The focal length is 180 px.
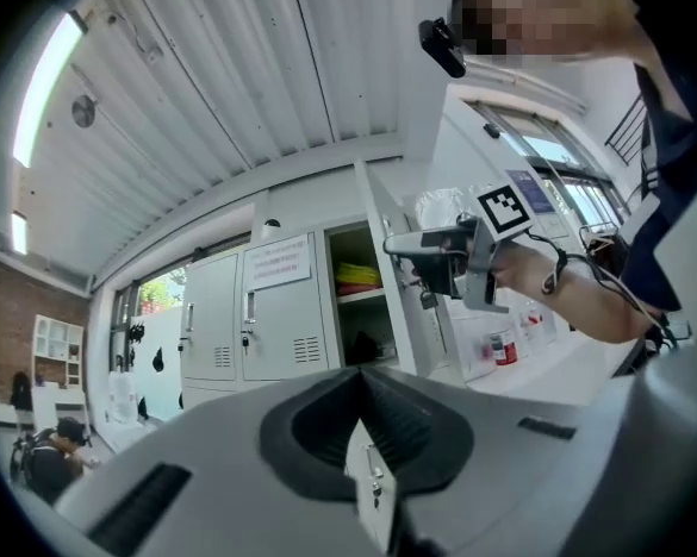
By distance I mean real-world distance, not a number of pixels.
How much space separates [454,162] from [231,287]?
1665 mm

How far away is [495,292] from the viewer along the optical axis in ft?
0.62

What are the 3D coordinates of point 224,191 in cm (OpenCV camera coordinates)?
(-105.8, -74.5, 129.2)

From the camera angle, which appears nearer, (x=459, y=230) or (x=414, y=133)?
(x=459, y=230)

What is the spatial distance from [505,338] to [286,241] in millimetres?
696

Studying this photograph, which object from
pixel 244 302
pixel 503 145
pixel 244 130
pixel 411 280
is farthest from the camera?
pixel 503 145

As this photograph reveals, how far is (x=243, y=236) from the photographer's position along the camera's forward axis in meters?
1.60

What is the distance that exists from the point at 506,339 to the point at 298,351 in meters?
0.55

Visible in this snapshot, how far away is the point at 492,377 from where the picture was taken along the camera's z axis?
0.37m

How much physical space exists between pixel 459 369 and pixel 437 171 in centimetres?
133.9

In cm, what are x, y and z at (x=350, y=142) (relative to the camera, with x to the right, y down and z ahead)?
(0.8, -105.7, 120.6)

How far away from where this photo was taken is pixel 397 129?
3.723 feet

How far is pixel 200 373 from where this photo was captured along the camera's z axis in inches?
18.27

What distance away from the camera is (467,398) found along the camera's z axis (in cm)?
6.0

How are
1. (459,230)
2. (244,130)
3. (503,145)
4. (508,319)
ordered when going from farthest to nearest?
(503,145) → (244,130) → (508,319) → (459,230)

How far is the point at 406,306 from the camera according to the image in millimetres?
250

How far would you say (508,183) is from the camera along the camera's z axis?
0.16m

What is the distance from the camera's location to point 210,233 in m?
1.48

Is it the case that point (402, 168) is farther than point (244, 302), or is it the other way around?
point (402, 168)

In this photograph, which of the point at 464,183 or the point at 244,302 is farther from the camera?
the point at 464,183

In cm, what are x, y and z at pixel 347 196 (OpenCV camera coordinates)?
(-1.1, -55.6, 116.7)

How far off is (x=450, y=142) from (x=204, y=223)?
7.590 feet

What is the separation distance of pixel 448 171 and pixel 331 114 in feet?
3.10
